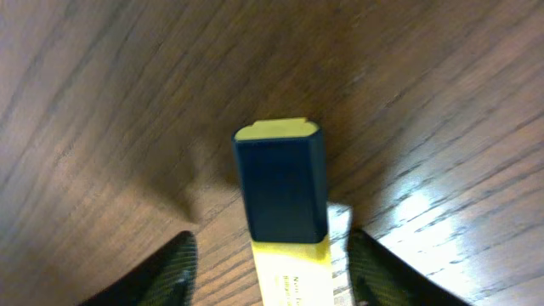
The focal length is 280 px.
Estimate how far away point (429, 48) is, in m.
0.068
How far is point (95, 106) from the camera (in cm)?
9.4
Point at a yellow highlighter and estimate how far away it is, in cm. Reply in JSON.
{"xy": [278, 144], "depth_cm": 6.9}
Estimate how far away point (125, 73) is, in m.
0.087
